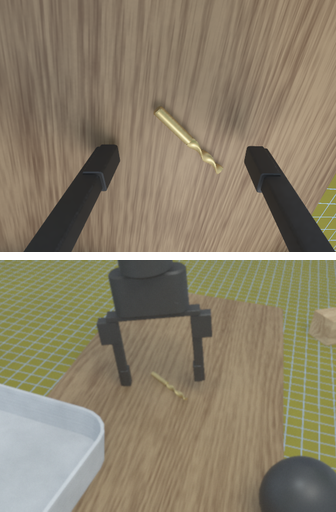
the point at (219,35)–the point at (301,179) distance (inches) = 5
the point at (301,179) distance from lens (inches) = 6
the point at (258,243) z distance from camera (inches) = 7
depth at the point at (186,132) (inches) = 4
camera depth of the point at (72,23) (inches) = 3
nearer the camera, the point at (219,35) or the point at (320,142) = point at (219,35)
